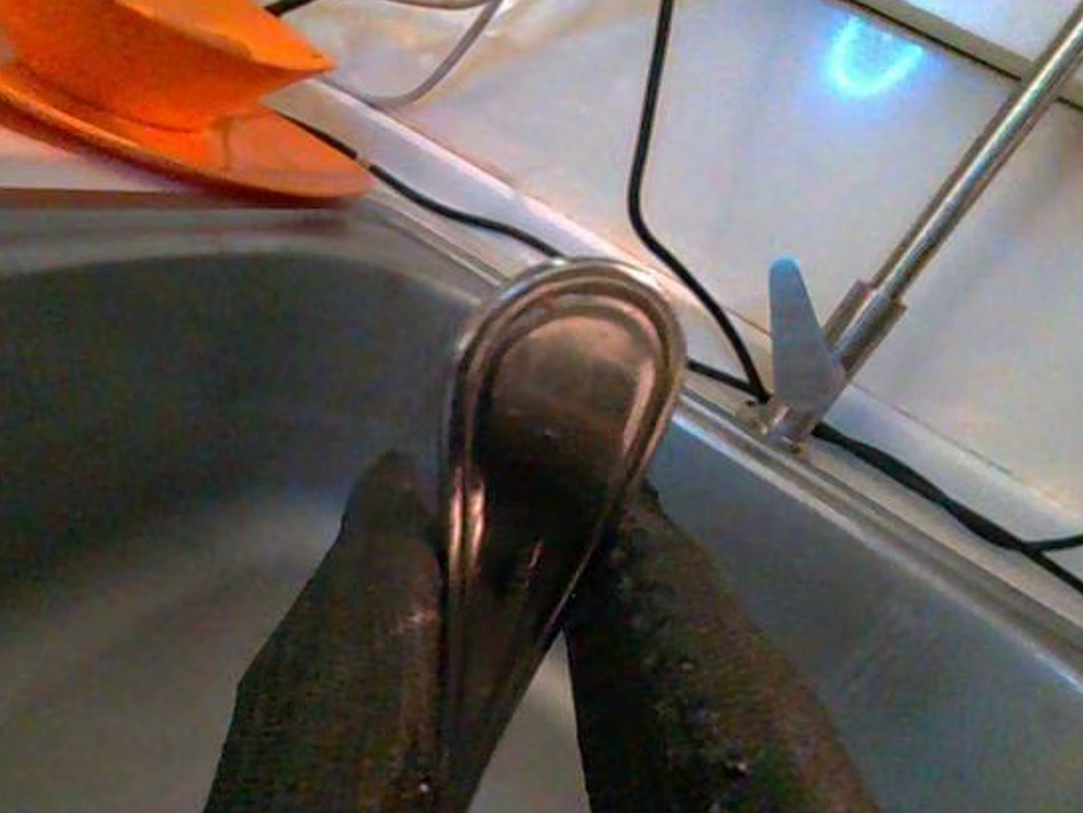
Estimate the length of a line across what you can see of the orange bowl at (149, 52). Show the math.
Actual size: about 13.8 cm
Edges: (18, 52), (318, 52)
Apparent size = 318 - 18 = 300 px
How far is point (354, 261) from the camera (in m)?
0.38
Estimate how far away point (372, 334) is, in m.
0.40
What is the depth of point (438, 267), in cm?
40.7
